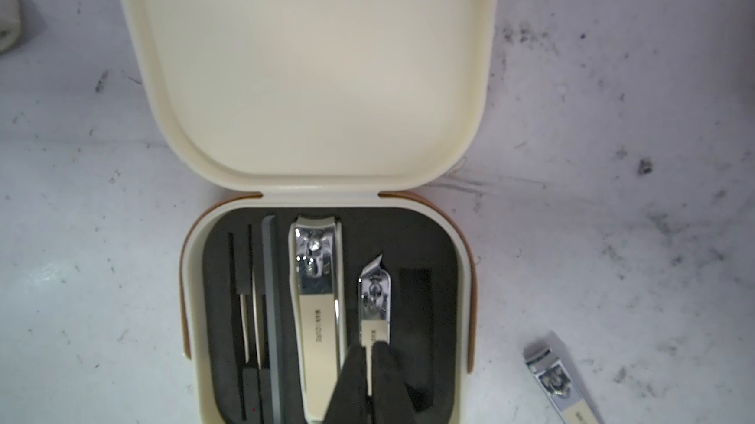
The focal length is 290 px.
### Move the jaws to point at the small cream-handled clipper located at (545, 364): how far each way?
Move 7.5cm right and 2.7cm down to align with the small cream-handled clipper located at (545, 364).

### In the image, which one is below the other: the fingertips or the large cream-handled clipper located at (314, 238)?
In the image, the fingertips are below the large cream-handled clipper located at (314, 238).

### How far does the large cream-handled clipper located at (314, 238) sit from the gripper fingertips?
I estimate 4.2cm.

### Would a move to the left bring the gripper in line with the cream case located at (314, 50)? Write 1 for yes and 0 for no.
1

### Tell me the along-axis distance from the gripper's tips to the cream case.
Still 3.8cm.

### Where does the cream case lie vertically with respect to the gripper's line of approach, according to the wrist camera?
Looks like 8.5cm up.

